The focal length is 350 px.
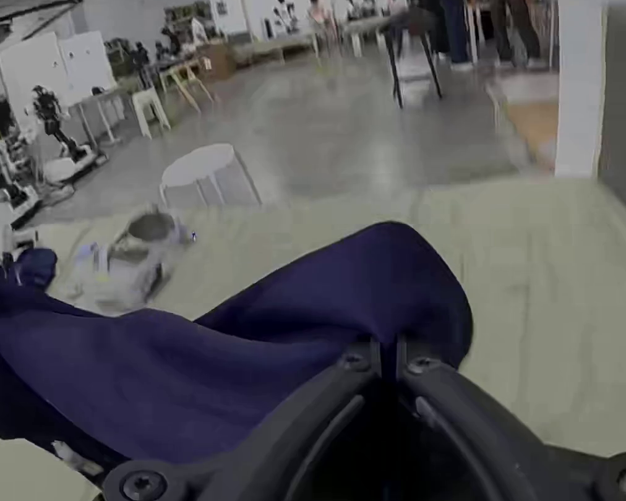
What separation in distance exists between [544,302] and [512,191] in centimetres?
29.8

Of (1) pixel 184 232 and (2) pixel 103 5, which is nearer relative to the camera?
(1) pixel 184 232

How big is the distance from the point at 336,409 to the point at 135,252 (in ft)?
2.324

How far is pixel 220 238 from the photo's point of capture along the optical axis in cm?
77.7

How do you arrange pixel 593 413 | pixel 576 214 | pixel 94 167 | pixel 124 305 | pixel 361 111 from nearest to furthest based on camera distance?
pixel 593 413, pixel 576 214, pixel 124 305, pixel 361 111, pixel 94 167

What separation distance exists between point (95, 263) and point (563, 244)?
879 mm

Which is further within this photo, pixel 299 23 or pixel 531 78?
pixel 299 23

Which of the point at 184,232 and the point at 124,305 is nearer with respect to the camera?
the point at 124,305

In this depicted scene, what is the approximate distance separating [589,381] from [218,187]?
117.6cm

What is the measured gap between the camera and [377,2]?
16.557 ft

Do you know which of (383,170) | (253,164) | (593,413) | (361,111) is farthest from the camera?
(361,111)

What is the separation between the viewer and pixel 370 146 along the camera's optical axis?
224.5cm

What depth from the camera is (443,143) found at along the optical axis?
199.9 cm

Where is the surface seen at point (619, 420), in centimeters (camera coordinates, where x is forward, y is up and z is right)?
(25.5, -20.7, 30.8)

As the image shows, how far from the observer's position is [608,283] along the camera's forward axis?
383 mm

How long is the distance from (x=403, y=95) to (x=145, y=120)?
3.111 meters

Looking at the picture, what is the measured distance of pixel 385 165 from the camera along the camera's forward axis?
1.976 m

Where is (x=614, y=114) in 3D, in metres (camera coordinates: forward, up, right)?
(0.441, 0.233, 0.546)

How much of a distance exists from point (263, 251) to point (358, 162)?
5.077ft

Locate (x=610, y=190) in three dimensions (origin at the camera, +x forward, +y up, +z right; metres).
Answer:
(0.514, 0.096, 0.579)

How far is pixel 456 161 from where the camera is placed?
1.783 m

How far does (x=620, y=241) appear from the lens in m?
0.423

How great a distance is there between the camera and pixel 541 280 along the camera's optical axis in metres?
0.439
